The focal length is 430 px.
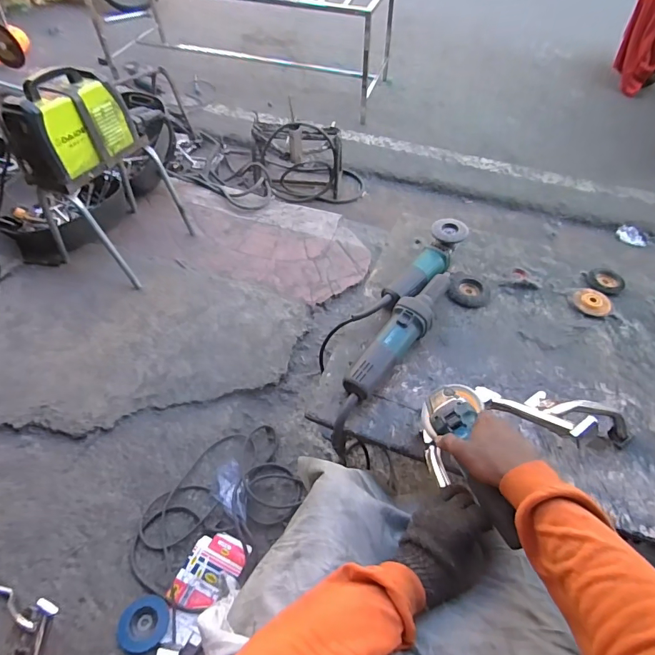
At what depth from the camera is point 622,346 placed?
0.869 m

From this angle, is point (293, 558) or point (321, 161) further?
point (321, 161)

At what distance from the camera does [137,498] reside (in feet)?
3.517

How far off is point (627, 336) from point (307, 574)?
811 mm

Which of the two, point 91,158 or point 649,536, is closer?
point 649,536

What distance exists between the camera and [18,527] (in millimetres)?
1064

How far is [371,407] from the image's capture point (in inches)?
30.55

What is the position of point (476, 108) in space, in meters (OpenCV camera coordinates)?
(0.761, -1.117, 2.190)

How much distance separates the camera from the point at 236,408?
1224 mm

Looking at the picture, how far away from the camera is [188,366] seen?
4.183 feet

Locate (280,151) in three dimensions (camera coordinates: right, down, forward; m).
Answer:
(-0.199, -0.754, 1.864)

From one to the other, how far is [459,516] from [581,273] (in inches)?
28.34

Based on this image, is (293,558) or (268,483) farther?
(268,483)

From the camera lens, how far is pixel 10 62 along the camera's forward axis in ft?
3.670

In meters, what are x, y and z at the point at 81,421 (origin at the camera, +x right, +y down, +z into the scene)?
(-0.671, 0.260, 1.187)

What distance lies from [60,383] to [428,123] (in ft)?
6.582

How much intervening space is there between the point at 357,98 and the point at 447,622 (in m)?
2.340

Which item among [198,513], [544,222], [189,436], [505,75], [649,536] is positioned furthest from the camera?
[505,75]

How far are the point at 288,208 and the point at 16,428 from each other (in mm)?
1150

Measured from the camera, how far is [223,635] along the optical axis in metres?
0.506

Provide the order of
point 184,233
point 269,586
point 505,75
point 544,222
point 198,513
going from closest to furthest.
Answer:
point 269,586 < point 198,513 < point 184,233 < point 544,222 < point 505,75

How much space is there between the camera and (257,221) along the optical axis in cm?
166.5

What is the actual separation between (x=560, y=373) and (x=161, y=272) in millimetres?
1282
